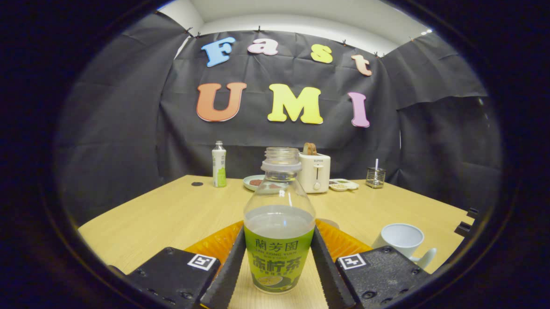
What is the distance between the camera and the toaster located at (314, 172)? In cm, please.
Estimated at 54.6 centimetres.
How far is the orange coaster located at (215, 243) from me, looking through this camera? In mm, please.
90 millimetres, roughly.
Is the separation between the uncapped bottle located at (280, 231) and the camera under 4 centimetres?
No.
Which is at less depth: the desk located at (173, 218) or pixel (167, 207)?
The desk located at (173, 218), it seems.
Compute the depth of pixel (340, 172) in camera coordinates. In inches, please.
The camera is 35.5 inches from pixel (340, 172).
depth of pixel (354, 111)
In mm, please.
It's 905 millimetres away.
